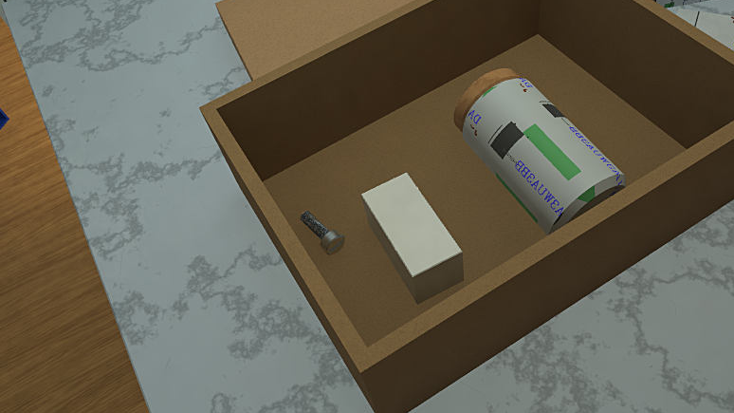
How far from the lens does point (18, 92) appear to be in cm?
191.6

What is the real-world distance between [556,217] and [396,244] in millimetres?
134

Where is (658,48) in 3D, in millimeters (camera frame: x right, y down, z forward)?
(269, -145, 580)

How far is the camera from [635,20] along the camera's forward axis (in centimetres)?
58.8

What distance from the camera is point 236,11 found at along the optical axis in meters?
0.80

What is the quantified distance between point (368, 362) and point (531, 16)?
0.47 m

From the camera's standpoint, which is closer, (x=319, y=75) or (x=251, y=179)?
(x=251, y=179)

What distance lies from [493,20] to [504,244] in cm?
25.8

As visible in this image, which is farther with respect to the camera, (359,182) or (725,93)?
(359,182)

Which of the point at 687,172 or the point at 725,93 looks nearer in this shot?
the point at 687,172

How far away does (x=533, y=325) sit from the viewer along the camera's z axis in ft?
1.72

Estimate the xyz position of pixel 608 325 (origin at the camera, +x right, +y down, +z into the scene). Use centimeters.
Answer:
(20.1, 9.9, 52.8)

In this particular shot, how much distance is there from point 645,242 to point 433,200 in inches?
7.68

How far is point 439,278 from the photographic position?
1.785 ft

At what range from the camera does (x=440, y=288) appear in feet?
1.83

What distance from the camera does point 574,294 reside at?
527mm

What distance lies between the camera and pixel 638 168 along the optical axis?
610 millimetres
